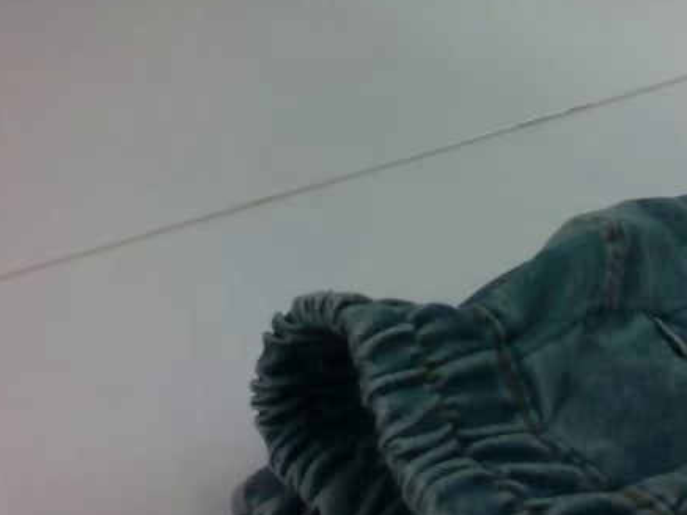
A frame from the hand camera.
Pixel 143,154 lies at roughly 453 millimetres from the camera.
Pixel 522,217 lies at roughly 389 millimetres from the camera.
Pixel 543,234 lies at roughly 378 millimetres from the camera.
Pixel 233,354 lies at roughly 321 millimetres from the camera.
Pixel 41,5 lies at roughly 669 millimetres from the camera.
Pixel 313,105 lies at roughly 495 millimetres from the camera.
